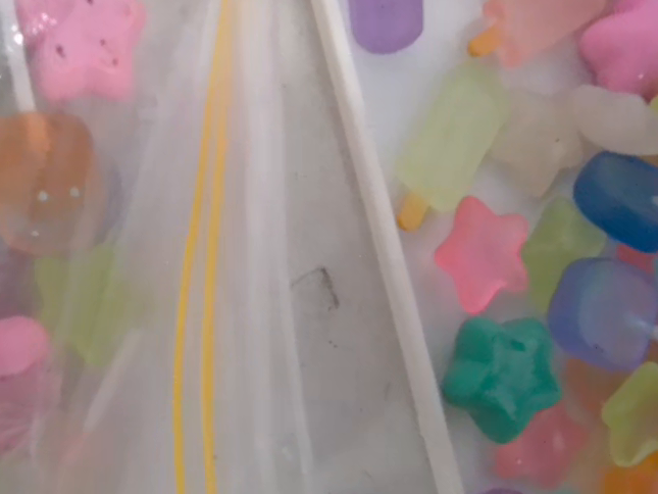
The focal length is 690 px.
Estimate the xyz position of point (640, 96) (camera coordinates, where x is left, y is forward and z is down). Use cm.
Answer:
(-6.0, 14.7, -2.7)

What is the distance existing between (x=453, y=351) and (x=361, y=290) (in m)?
0.02

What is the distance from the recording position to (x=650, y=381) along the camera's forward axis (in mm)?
147

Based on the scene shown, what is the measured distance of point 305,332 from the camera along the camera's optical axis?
0.467 feet

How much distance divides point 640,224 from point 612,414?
37 millimetres

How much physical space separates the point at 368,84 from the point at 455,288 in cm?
4.3

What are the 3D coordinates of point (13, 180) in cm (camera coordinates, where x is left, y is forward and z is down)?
(5.7, 11.9, -1.1)

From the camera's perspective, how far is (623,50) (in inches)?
6.15

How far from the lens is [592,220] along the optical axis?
0.15 m

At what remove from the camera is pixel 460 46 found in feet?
0.50

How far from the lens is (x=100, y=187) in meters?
0.13

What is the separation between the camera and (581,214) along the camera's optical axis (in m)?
0.15

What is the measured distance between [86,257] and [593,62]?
11.3 cm

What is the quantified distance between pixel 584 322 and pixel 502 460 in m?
0.03

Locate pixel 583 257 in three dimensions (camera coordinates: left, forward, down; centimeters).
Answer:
(-5.1, 15.0, 0.3)

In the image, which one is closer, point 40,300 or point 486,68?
point 40,300

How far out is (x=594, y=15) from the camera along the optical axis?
160mm

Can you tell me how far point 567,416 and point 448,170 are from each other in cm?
5.4

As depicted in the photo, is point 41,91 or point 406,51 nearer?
point 41,91

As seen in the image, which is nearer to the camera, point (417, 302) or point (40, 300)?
point (40, 300)

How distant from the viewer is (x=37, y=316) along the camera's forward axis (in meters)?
0.12
